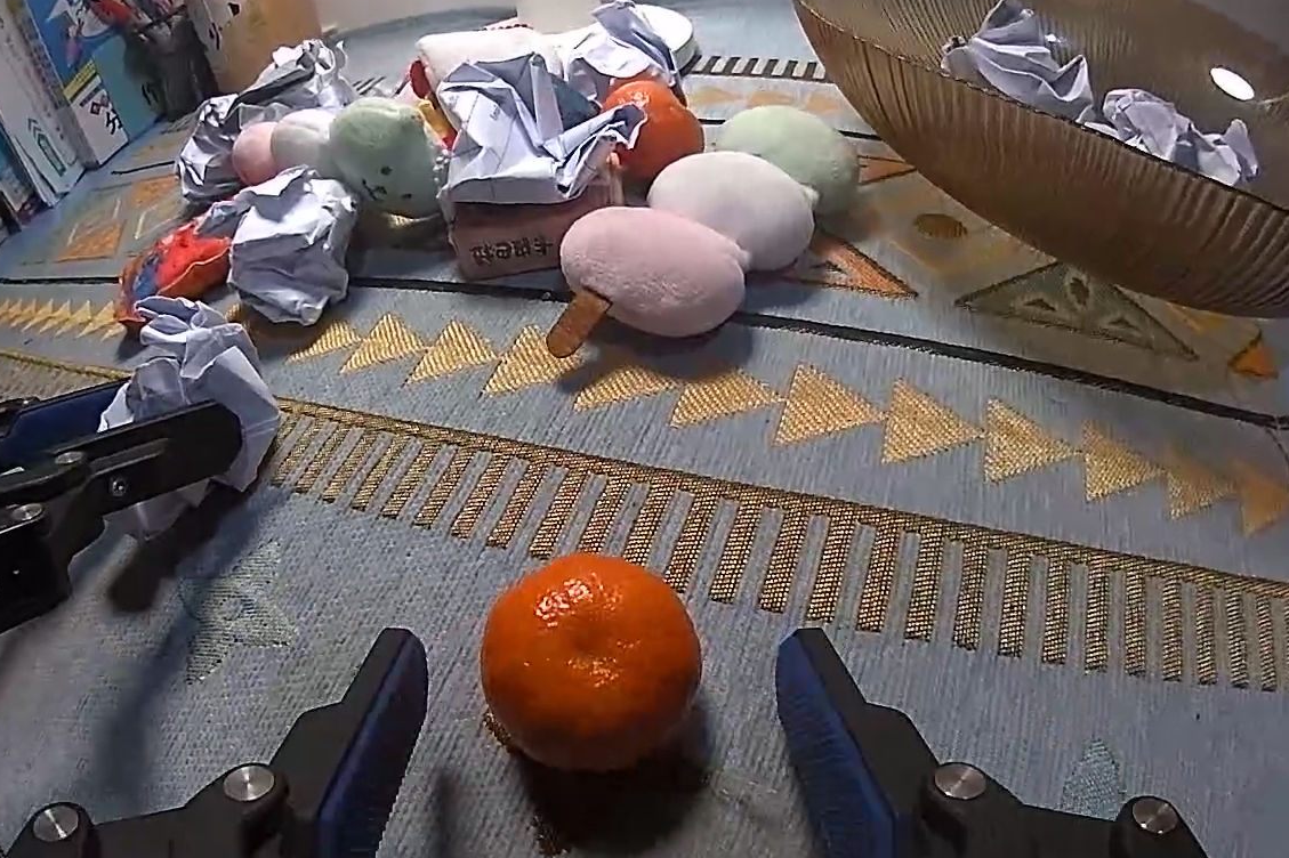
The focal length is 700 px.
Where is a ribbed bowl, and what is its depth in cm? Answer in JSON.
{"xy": [1102, 201], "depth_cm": 12.6}
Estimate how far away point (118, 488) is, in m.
0.13
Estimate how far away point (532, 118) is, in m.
0.21
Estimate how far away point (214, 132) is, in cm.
29.1
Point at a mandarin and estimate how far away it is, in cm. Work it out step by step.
Location: (590, 660)
Endpoints: (479, 657), (702, 668)
Apparent size = √((702 − 479)² + (668 − 657)²) = 223 px
Real size ≈ 3.7 cm
Depth = focal length × real size / apparent size = 700 × 3.7 / 223 = 11.6 cm
